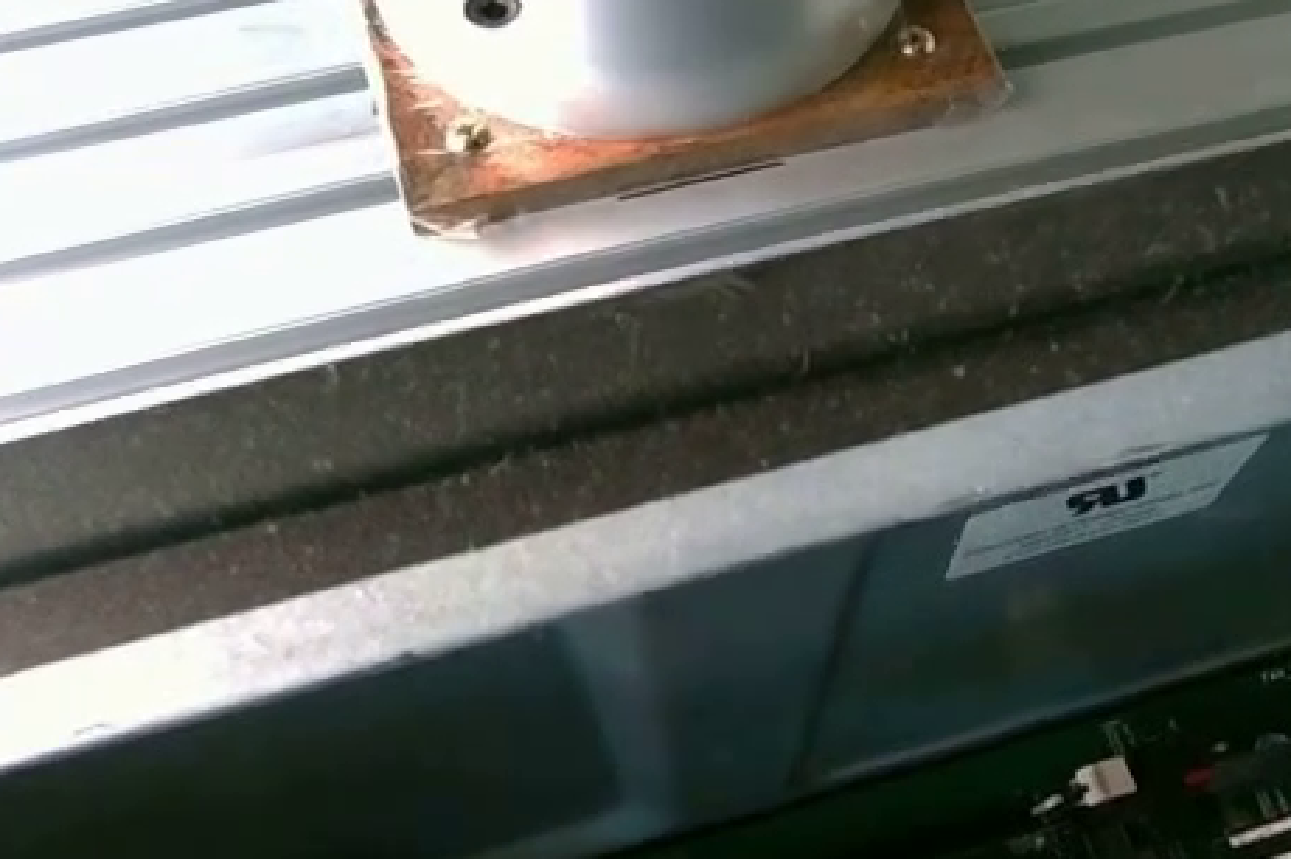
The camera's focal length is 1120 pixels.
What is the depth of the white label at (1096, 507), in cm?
11.4
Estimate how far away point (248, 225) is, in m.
0.280
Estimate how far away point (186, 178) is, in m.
0.286
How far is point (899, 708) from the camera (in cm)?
16.3
